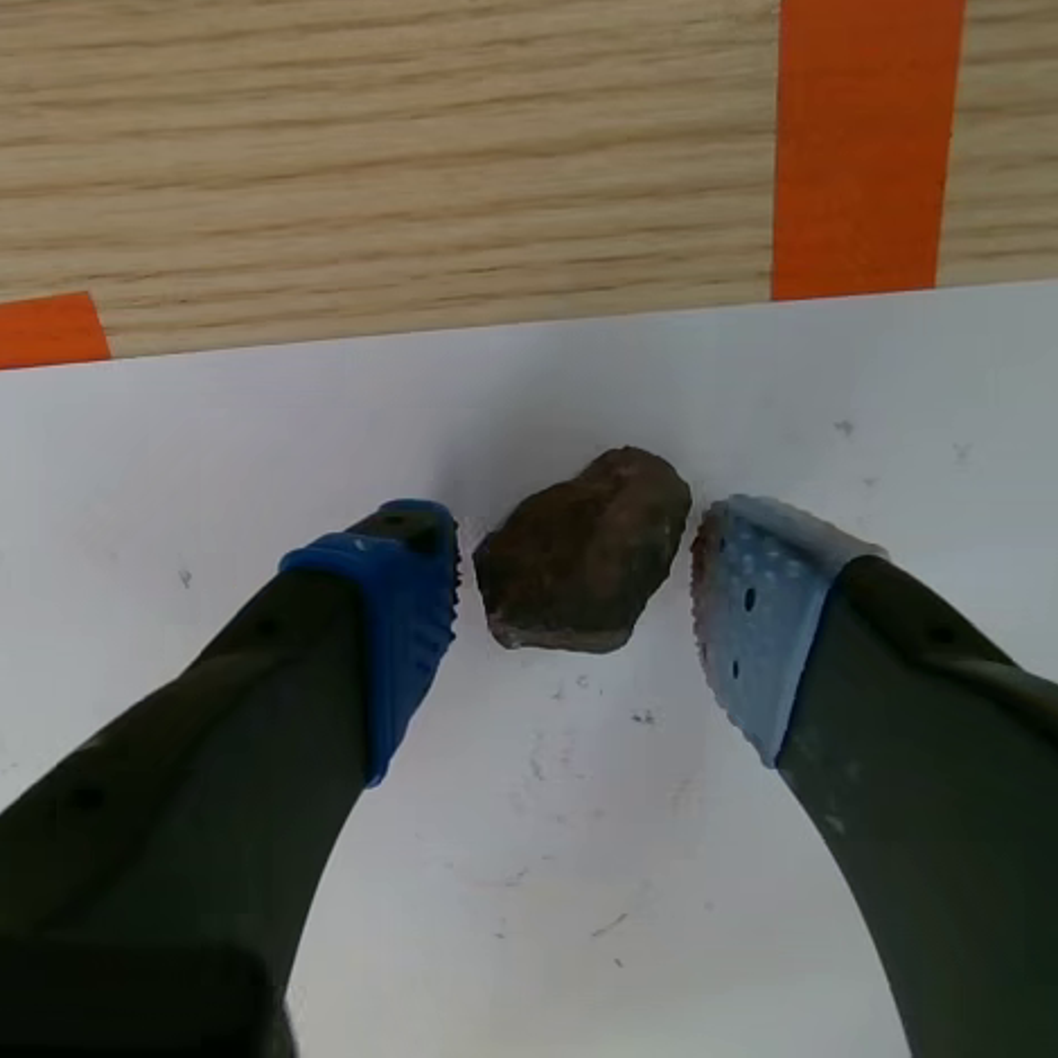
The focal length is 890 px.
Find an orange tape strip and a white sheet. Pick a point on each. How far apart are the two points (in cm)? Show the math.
Orange tape strip: at (860, 134), depth ≈ 10.1 cm
White sheet: at (64, 519), depth ≈ 11.8 cm
Gap in the image plane ≈ 10.9 cm
Depth gap = 11.8 − 10.1 = 1.7 cm
Total distance = √(gap in the image plane² + depth gap²) = √(10.9² + 1.7²) = 11.0 cm
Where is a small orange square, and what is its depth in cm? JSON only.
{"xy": [21, 330], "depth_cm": 10.9}
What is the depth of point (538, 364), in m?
0.111
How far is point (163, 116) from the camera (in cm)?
10.0
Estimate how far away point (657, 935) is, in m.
0.147
